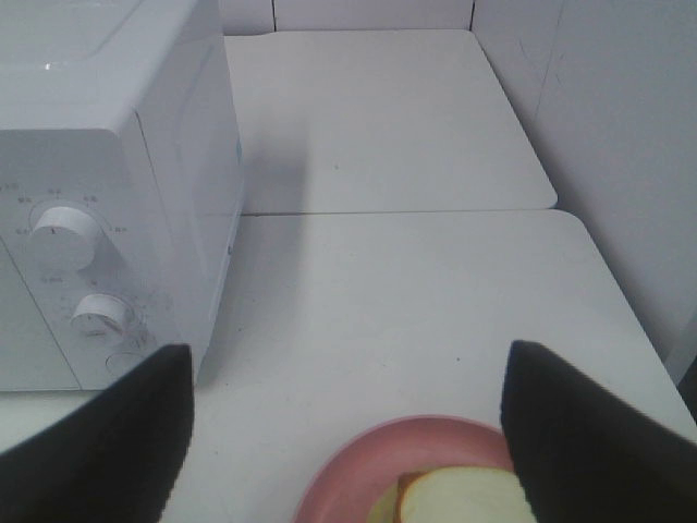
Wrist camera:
the pink plate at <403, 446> relative offset (hand frame):
right: 4.6 cm, down: 21.6 cm and forward: 22.3 cm
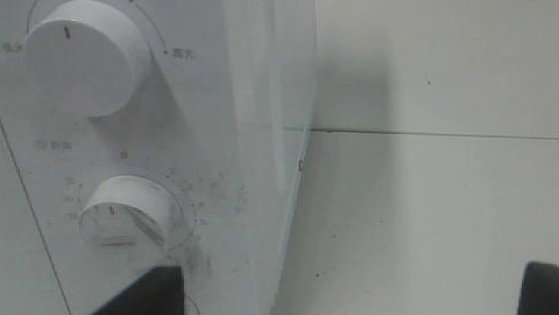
the timer knob at <89, 57> relative offset (hand frame):
left: 8.5 cm, up: 3.3 cm and forward: 9.3 cm
